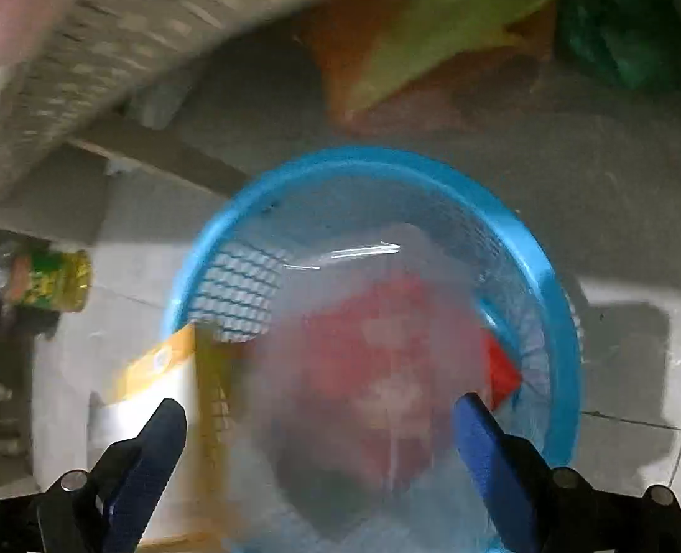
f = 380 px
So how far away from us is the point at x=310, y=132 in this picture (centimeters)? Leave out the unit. 48.3
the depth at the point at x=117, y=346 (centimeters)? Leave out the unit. 68.2
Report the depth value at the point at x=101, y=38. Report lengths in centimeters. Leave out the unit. 11.1
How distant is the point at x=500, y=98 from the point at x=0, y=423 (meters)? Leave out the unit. 1.775
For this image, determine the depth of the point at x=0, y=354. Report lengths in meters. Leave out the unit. 0.979
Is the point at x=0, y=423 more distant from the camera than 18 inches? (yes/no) yes
